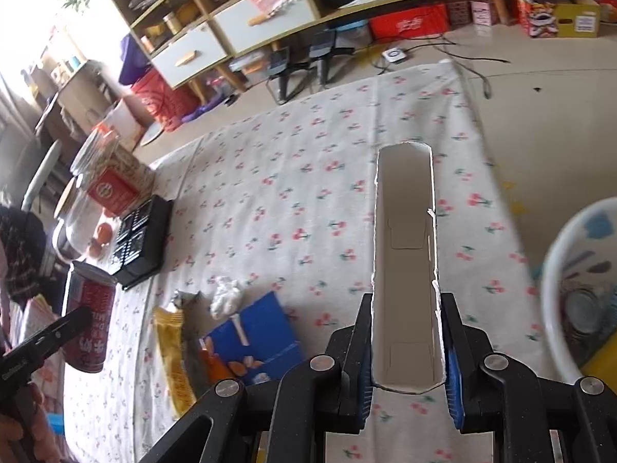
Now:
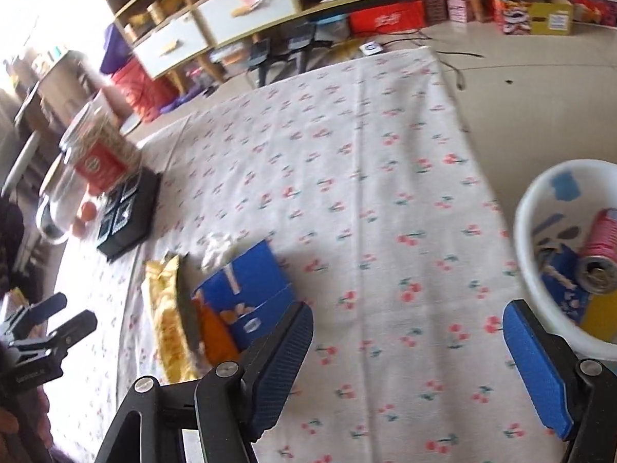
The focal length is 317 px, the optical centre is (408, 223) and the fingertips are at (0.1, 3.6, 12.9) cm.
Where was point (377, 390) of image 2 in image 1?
[385, 453]
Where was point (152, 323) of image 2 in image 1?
[164, 367]
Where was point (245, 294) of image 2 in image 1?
[253, 347]
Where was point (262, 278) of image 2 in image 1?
[270, 333]
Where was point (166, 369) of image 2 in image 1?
[179, 413]
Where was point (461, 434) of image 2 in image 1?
out of view
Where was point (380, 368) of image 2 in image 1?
[389, 433]
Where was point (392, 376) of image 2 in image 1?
[401, 441]
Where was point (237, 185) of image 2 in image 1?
[247, 221]
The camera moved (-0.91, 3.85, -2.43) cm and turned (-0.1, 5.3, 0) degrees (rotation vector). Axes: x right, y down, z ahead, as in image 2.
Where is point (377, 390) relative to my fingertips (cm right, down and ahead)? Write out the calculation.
In image 1: (385, 453)
Lens distortion: too large to triangulate
Depth by eye ≈ 18.7 cm
Right of the camera ≈ -2.0 cm
Down from the camera ≈ 11.0 cm
From the fingertips = (right, down, depth) - fingertips = (-2.0, 11.0, 18.7) - (0.1, 3.6, 12.9) = (-2.1, 7.4, 5.8) cm
If I closed now, would that point be between the fingertips? no
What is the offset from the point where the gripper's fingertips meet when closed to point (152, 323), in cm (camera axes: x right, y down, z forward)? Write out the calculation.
In image 1: (164, 367)
Lens distortion: too large to triangulate
Depth by eye ≈ 18.8 cm
Right of the camera ≈ -21.1 cm
Down from the camera ≈ 8.3 cm
From the fingertips = (right, down, depth) - fingertips = (-21.1, 8.3, 18.8) - (0.1, 3.6, 12.9) = (-21.2, 4.7, 5.9) cm
If I closed now, would that point be between the fingertips? no
